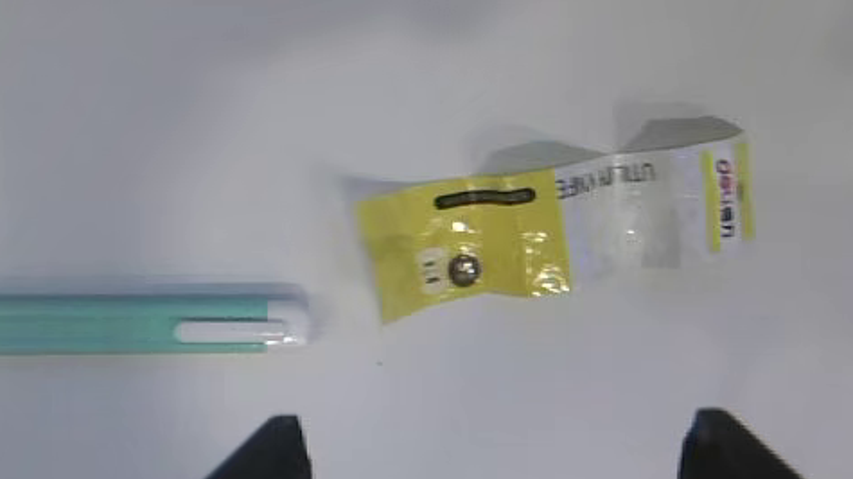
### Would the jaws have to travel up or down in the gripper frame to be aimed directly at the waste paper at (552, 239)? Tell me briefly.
Shift down.

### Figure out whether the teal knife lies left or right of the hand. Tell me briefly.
From what I can see, left.

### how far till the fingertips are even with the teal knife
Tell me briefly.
Roughly 12.0 cm ahead of the tips.

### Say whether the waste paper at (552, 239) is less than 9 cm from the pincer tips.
no

